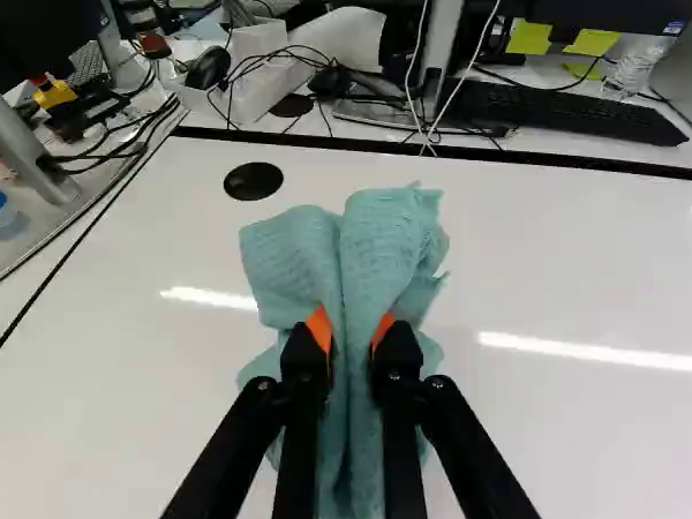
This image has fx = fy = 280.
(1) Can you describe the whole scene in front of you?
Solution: A teal cloth is held between two black gripper fingers with orange parts, above a glossy white table. Behind it are cluttered desks with a black keyboard, tangled cables and yellow sticky notes.
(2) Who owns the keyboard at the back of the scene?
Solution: I can't tell who owns it from the photo.
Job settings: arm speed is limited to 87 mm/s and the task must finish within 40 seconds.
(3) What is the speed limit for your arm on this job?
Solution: 87 mm/s
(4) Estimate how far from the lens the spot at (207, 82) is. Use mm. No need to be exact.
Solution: 497 mm
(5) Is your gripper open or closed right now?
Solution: Partly closed, around the cloth
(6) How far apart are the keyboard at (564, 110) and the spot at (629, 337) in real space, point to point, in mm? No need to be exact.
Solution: 404 mm
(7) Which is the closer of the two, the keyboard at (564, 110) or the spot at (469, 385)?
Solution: the spot at (469, 385)
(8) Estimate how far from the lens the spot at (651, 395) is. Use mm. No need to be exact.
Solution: 242 mm
